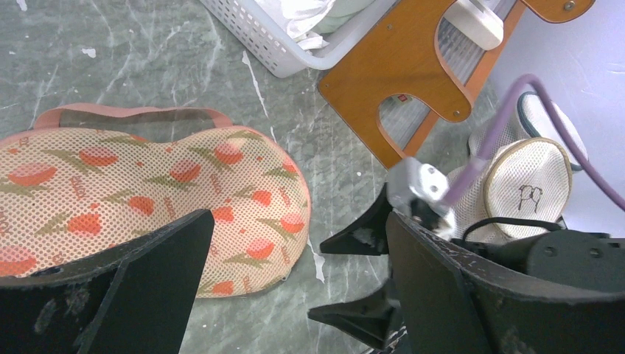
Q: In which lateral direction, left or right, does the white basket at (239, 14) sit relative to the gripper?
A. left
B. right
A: A.
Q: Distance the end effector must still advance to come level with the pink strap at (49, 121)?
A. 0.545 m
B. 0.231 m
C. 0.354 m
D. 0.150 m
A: D.
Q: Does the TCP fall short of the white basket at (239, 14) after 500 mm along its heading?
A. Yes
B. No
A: B.
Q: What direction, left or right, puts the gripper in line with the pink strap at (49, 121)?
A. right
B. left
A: B.
